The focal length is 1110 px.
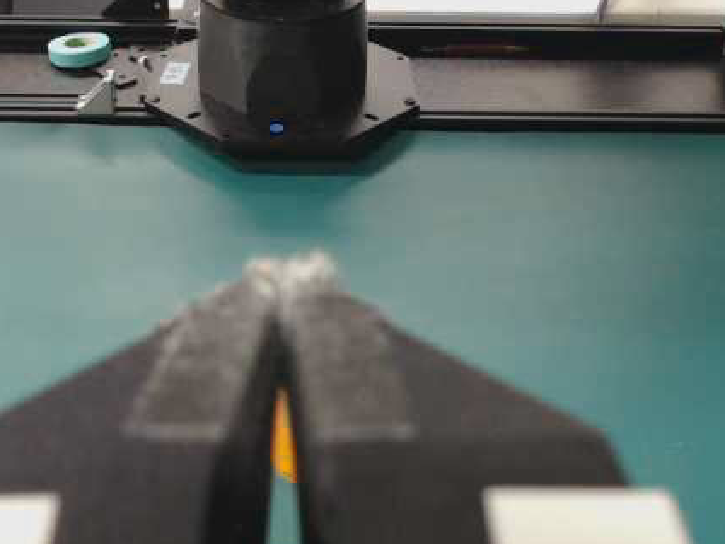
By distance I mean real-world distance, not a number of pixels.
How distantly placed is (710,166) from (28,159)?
478mm

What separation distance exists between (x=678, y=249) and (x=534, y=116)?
18.0 centimetres

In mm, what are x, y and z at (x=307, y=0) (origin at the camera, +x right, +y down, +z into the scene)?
(-35, -175, 710)

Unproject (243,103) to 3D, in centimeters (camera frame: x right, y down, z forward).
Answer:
(-8.0, -11.4, 74.2)

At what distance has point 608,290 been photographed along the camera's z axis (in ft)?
2.162

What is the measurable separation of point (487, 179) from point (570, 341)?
0.182 metres

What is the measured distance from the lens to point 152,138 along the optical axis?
78.3 centimetres

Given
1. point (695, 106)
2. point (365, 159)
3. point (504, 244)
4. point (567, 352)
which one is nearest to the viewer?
point (567, 352)

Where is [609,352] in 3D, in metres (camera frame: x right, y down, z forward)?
(0.133, 0.043, 0.610)

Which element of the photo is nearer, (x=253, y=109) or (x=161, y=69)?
(x=253, y=109)

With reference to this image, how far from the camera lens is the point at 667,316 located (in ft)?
2.104

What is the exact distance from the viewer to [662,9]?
1.017m

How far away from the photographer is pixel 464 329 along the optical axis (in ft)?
2.025

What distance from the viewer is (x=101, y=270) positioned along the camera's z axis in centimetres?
64.2

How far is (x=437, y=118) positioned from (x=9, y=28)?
0.364 m

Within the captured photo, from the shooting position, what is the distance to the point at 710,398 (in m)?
0.583

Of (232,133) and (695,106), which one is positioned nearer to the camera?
(232,133)

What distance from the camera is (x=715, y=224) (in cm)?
73.3

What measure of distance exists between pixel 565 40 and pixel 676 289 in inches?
13.68

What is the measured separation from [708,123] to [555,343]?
31.6cm

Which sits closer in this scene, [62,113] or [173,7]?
[62,113]

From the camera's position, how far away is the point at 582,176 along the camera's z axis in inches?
30.57

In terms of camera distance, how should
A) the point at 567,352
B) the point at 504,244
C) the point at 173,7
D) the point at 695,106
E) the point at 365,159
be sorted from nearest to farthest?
1. the point at 567,352
2. the point at 504,244
3. the point at 365,159
4. the point at 695,106
5. the point at 173,7
